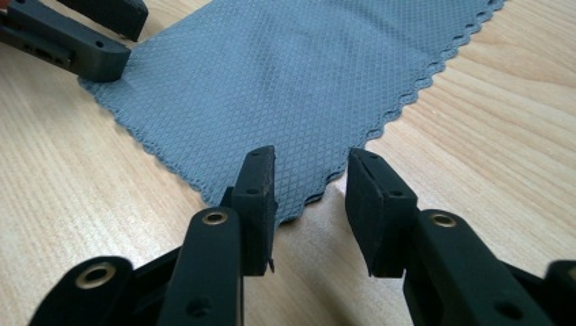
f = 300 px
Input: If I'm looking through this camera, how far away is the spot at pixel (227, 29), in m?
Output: Close to 0.160 meters.
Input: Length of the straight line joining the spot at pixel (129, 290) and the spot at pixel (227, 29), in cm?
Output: It's about 14.4 centimeters.
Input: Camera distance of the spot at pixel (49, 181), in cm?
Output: Depth: 11.6 centimeters.
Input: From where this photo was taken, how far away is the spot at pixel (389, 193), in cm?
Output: I'd say 6.9 centimeters.
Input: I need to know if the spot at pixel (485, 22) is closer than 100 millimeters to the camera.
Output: no
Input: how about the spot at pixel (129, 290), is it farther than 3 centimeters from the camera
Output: yes
